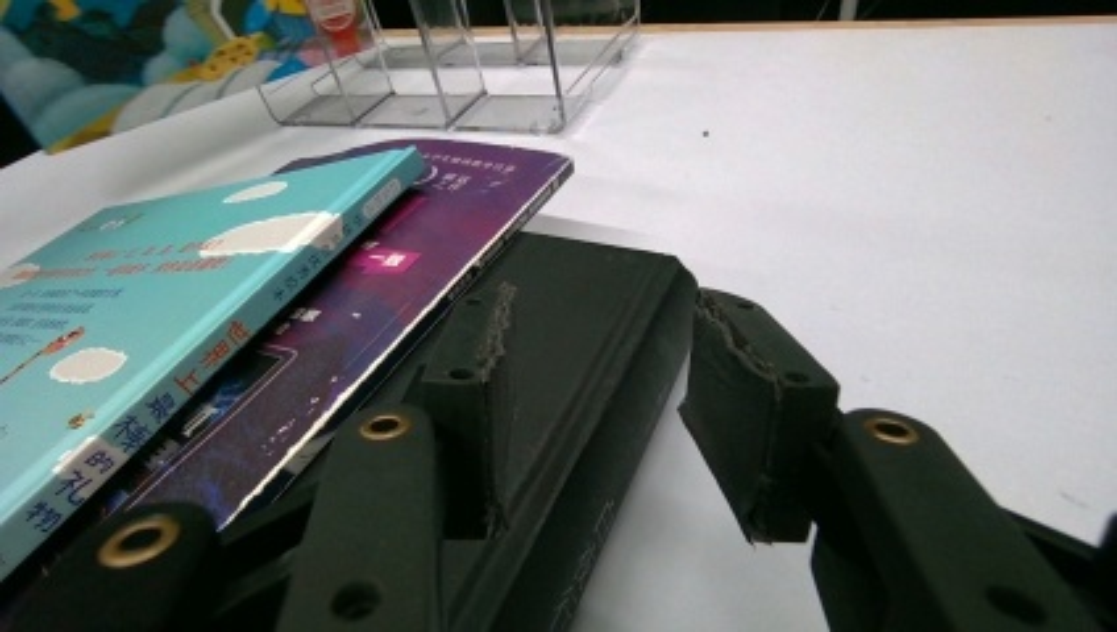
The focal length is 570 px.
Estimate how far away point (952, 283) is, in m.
0.20
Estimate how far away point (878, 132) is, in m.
0.28
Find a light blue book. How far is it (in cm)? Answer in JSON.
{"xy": [146, 296], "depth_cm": 18.9}
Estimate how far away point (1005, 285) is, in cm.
19.6
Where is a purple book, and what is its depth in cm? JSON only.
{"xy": [301, 377], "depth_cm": 15.5}
